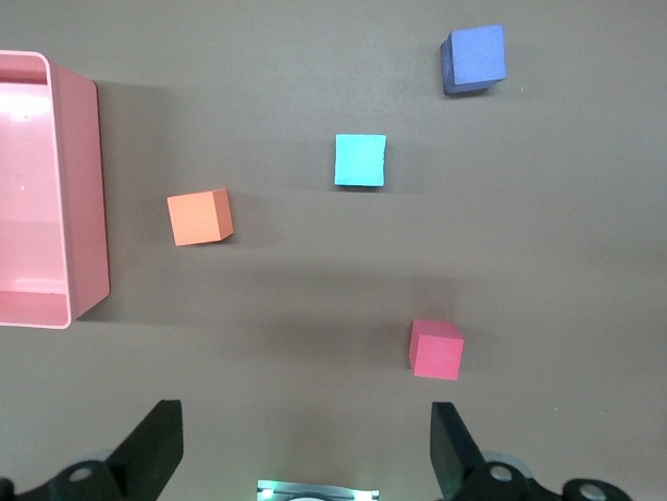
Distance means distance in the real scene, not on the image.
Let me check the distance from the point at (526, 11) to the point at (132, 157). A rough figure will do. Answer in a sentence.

The distance separating the point at (526, 11) and the point at (132, 157) is roughly 21 in.

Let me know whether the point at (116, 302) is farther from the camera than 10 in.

yep

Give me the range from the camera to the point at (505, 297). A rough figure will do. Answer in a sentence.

In this image, the depth of the point at (505, 297) is roughly 23 in.

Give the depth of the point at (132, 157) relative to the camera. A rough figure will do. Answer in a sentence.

The range from the camera to the point at (132, 157) is 23 in.

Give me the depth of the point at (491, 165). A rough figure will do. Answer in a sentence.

The depth of the point at (491, 165) is 22 in.

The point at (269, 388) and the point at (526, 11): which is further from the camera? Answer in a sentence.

Depth comparison of the point at (269, 388) and the point at (526, 11): the farther is the point at (269, 388).

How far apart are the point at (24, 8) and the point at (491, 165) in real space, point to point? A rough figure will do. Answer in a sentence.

From the point at (24, 8) to the point at (491, 165) it is 25 in.

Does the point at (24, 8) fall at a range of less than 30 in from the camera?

yep

